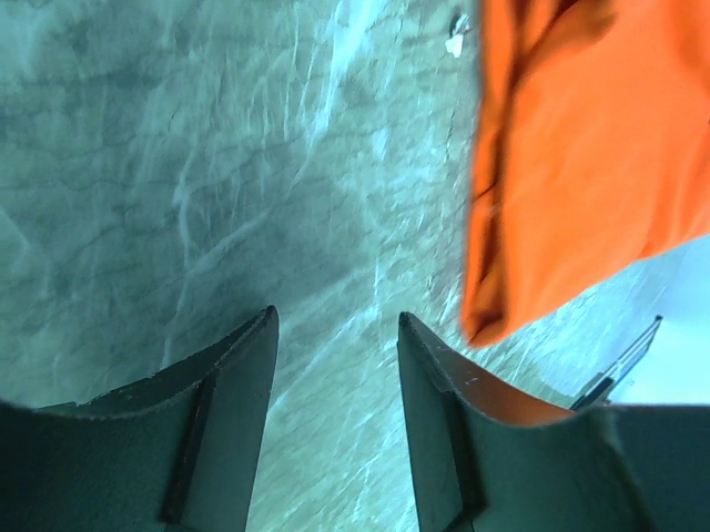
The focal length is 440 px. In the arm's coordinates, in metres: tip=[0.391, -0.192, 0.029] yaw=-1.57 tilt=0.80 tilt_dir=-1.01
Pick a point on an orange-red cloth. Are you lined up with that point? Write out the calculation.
Orange-red cloth: at (592, 160)
Spot straight below the gripper: (306, 299)
Gap right in the picture ~ 0.147 m
Gap up in the picture ~ 0.035 m
Picture right, in the arm's axes = (cos(yaw), sin(yaw)) = (cos(-1.57), sin(-1.57)) = (0.001, -1.000)
Picture up, in the arm's axes = (-sin(yaw), cos(yaw)) = (1.000, 0.001)
Move = gap right * picture right + gap up * picture up = 0.147 * (0.001, -1.000) + 0.035 * (1.000, 0.001) = (0.035, -0.147) m
New position = tip + move = (0.391, -0.192) + (0.035, -0.147) = (0.426, -0.339) m
Distance to move = sqrt(0.035**2 + (-0.147)**2) = 0.151 m
Lined up (within 0.02 m)? 0.151 >= 0.02, so no
